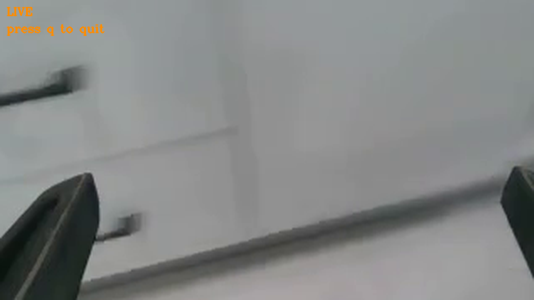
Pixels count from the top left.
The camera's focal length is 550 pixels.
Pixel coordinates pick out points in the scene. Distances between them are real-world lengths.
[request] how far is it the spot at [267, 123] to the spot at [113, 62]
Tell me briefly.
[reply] ~0.18 m
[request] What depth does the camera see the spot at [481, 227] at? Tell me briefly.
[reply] I'd estimate 0.86 m.
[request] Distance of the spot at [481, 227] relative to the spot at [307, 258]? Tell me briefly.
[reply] It comes to 0.28 m.
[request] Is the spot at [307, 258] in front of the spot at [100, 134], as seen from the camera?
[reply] Nope.
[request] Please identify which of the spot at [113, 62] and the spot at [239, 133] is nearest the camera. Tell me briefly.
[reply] The spot at [113, 62], by the look of it.
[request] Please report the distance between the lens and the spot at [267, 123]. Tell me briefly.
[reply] About 0.59 m from the camera.
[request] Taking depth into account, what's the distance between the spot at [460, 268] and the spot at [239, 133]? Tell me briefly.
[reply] The distance is about 0.44 m.
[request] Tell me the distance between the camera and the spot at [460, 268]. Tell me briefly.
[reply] That's 0.81 m.
